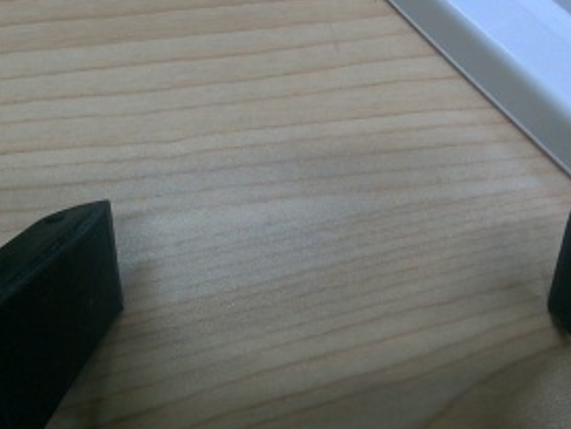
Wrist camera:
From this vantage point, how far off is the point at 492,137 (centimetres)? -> ~11.6 cm
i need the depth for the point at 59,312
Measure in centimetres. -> ~6.9 cm
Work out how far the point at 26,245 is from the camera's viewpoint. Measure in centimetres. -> ~6.9 cm
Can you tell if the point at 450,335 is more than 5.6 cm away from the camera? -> yes
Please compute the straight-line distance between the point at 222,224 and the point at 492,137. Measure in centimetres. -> ~7.2 cm
